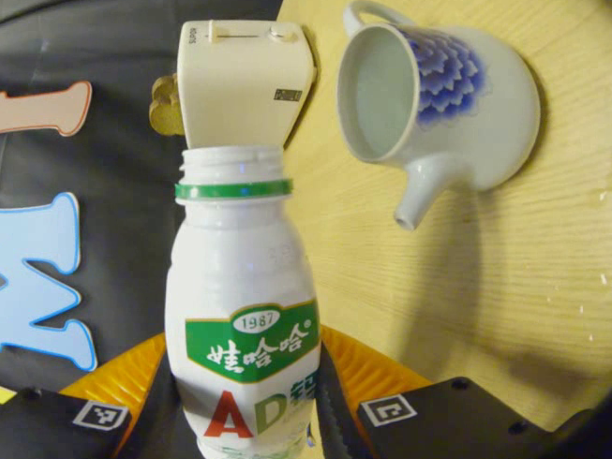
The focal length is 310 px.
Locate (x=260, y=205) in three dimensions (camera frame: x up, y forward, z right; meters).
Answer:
(0.008, 0.086, -0.013)

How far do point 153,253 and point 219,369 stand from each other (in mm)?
424

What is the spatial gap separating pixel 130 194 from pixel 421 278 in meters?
0.45

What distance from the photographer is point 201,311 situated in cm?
8.1

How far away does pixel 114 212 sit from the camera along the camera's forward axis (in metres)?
0.42

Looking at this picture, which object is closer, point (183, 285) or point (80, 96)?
point (183, 285)

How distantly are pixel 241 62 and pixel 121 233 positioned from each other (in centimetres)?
36.2

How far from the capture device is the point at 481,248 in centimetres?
15.1

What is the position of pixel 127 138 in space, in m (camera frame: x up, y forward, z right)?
(0.176, 0.421, -0.299)

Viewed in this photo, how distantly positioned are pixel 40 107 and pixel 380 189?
59.1cm

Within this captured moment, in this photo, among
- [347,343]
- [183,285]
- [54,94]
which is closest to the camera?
[183,285]

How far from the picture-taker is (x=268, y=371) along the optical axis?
0.09 metres

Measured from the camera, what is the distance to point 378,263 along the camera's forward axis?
26.4 centimetres

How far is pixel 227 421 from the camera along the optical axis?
3.42 inches

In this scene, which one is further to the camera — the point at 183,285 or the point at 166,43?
the point at 166,43

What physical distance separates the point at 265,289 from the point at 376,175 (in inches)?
7.94

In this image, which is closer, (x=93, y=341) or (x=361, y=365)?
(x=361, y=365)

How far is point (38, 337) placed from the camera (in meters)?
0.36

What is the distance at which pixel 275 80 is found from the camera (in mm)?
279

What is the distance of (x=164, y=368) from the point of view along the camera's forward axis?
0.09 m

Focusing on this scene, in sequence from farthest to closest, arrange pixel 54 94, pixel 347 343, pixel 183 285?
1. pixel 54 94
2. pixel 347 343
3. pixel 183 285

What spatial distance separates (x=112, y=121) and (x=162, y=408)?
519 mm

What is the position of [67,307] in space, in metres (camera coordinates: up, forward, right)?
(-0.173, 0.385, -0.402)
